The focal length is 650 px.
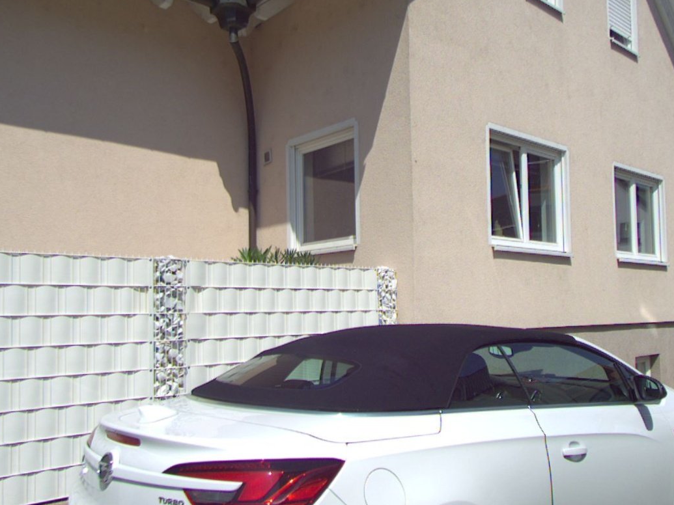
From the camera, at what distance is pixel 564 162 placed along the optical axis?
881cm

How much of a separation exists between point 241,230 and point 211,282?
3.39 metres

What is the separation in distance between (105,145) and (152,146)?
1.97ft

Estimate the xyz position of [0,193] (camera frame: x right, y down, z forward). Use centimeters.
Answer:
(-347, -58, 653)

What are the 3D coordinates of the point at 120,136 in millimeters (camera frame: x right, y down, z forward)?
(-2517, -1299, 7480)

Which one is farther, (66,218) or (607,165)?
(607,165)

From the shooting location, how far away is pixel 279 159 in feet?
27.2

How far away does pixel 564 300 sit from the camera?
27.7ft

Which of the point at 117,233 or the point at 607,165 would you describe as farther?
the point at 607,165

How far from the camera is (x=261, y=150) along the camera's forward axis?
28.2 ft

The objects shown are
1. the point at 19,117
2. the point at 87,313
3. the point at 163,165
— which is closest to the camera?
the point at 87,313

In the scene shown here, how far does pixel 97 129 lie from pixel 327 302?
11.2ft

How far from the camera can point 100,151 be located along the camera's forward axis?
23.9ft

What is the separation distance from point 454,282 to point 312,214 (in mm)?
3565

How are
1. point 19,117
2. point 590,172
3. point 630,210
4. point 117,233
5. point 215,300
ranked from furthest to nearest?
point 630,210, point 590,172, point 117,233, point 19,117, point 215,300

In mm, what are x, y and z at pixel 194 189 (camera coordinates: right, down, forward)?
(-1793, -752, 8074)

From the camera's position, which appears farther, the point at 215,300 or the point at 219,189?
the point at 219,189

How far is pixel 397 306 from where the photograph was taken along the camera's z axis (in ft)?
21.9

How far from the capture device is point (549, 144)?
8570mm

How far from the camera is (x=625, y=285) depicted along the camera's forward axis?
9.73 meters

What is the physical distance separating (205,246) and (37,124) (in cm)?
235

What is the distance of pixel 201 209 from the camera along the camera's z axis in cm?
814

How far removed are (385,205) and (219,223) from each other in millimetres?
2453
